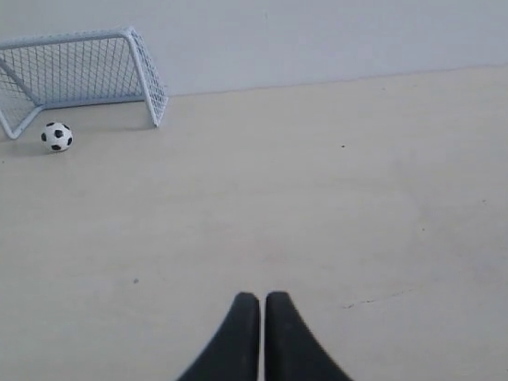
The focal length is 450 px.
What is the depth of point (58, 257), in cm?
41.9
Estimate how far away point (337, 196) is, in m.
0.447
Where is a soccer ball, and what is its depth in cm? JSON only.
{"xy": [57, 136], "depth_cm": 55.8}
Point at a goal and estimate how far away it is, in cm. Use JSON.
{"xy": [30, 76], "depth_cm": 62.4}
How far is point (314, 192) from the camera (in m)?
0.456
